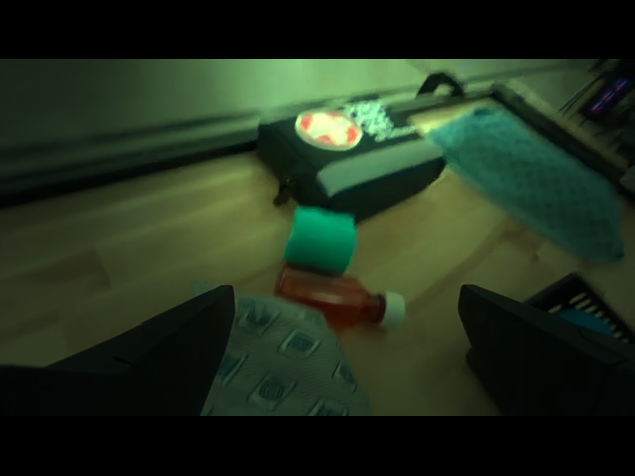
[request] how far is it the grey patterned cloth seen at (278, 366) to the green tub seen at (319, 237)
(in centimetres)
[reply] approx. 11.4 centimeters
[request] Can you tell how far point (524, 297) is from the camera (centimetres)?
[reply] approx. 34.7 centimeters
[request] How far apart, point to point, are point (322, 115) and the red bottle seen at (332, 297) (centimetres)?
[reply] approx. 19.3 centimeters
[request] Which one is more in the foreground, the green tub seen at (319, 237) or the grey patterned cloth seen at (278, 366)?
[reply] the grey patterned cloth
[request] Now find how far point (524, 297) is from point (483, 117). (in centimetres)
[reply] approx. 24.0 centimeters
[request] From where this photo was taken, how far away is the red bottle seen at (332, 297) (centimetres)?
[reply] approx. 24.6 centimeters
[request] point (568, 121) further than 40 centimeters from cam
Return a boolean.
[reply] true
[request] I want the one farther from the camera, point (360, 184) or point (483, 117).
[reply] point (483, 117)
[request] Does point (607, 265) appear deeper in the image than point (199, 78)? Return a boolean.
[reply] false
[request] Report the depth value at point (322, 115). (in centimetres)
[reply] approx. 33.2 centimeters
